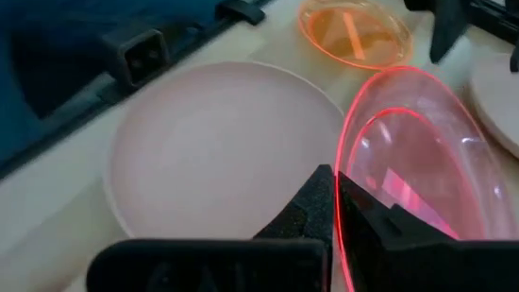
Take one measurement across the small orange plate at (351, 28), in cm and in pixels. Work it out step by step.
Physical span: about 15.8 cm
Edges: (301, 6), (410, 55)
Span in pixels = sqrt((410 - 301)^2 + (55 - 6)^2) = 120 px
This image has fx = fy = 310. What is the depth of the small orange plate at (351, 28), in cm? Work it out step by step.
Depth = focal length * physical span / span in pixels = 310 * 15.8 / 120 = 40.8 cm
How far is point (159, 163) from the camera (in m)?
0.237
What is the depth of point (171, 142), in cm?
25.0
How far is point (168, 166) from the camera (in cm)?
23.8
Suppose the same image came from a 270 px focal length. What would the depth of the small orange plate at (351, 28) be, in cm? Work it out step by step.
Depth = focal length * physical span / span in pixels = 270 * 15.8 / 120 = 35.5 cm
